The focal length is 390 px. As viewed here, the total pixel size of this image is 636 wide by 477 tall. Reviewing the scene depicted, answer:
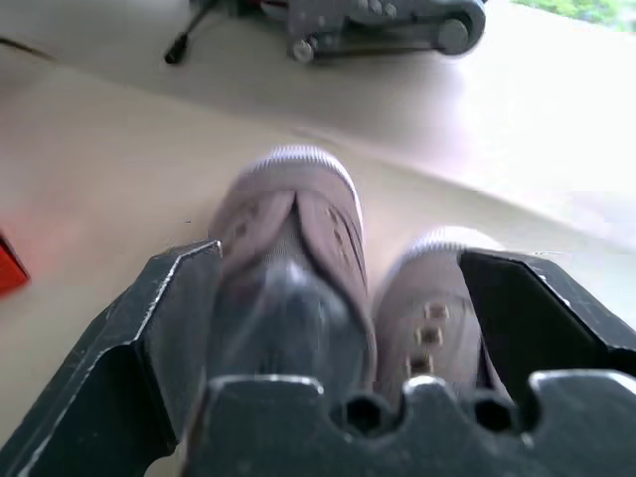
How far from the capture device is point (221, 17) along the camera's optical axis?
0.35 metres

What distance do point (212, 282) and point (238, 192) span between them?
8.3 cm

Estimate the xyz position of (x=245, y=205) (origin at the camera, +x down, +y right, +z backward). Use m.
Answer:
(-0.013, -0.027, -0.158)

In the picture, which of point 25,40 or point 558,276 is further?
point 25,40

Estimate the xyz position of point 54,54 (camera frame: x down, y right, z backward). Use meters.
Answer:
(-0.140, -0.196, -0.294)

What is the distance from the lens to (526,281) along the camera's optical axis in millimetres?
75

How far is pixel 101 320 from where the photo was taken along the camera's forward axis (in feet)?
0.21

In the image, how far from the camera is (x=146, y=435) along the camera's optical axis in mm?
65

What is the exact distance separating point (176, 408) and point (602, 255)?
0.25 m

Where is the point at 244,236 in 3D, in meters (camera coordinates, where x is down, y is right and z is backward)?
(-0.001, -0.024, -0.139)

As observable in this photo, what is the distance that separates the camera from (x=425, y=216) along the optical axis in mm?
229

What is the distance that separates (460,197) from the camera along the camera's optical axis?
0.803 ft

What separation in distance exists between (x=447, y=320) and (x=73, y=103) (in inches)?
10.60

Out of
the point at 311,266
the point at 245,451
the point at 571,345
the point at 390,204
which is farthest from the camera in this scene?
the point at 390,204

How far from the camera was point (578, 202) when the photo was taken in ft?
0.83

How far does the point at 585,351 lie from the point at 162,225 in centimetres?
18.8

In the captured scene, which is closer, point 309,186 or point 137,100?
point 309,186

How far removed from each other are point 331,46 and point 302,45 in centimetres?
2.2

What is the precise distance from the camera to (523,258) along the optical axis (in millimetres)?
80

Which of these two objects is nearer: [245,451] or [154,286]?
[245,451]

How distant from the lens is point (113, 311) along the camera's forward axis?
0.214 ft

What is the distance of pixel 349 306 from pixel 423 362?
3.3 centimetres

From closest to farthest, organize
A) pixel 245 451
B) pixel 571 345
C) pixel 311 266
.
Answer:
pixel 245 451 < pixel 571 345 < pixel 311 266
